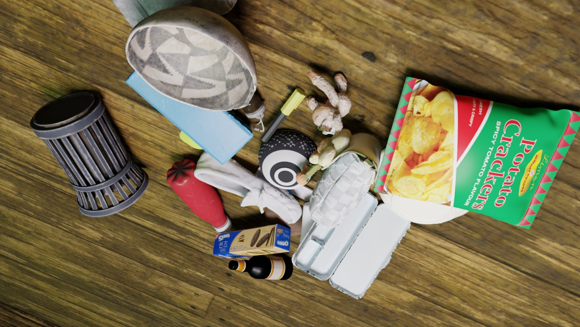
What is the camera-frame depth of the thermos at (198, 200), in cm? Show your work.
Opposite edges: (174, 163), (226, 230)
Actual size across the view ≈ 19.9 cm
Apparent size = √((226 - 174)² + (230 - 163)²) = 85 px
Focal length ≈ 420 px
Depth = focal length × actual size / apparent size = 420 × 19.9 / 85 = 98.3 cm
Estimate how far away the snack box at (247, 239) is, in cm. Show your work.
Opposite edges: (213, 245), (290, 236)
Actual size across the view ≈ 18.4 cm
Apparent size = √((290 - 213)² + (245 - 236)²) = 78 px
Depth = focal length × actual size / apparent size = 420 × 18.4 / 78 = 99.1 cm
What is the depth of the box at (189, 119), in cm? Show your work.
Opposite edges: (134, 71), (233, 155)
Actual size across the view ≈ 23.9 cm
Apparent size = √((233 - 134)² + (155 - 71)²) = 130 px
Depth = focal length × actual size / apparent size = 420 × 23.9 / 130 = 77.2 cm
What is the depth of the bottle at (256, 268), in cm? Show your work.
Opposite edges: (228, 267), (293, 267)
Actual size across the view ≈ 16.3 cm
Apparent size = 293 - 228 = 65 px
Depth = focal length × actual size / apparent size = 420 × 16.3 / 65 = 105.3 cm
